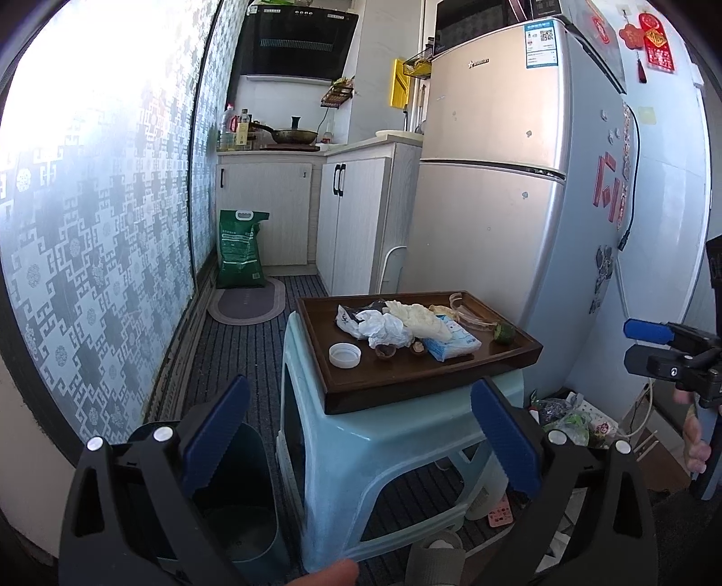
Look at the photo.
Prompt: Does the point at (370, 299) or the point at (448, 479) sit farther from the camera?
Response: point at (448, 479)

Prompt: Depth comparison between the point at (193, 439) and the point at (499, 295): which is farther?
Response: point at (499, 295)

Prompt: From the camera's point of view, is the point at (132, 194) more than 290 mm away?
Response: yes

Prompt: In this image, is the point at (423, 395) over 100 mm away from the camera?
Response: yes

Prompt: Judging from the image, how far is the point at (448, 479) from the point at (132, 194)? Give it in mm. A rough figure will do.
Response: 991

Prompt: distance camera the point at (204, 148)
Give it in mm. A rough figure will do.
Response: 1098

Prompt: So how far is the point at (204, 148) from the point at (423, 395)? Give it in mm. A rough figure will do.
Response: 1473

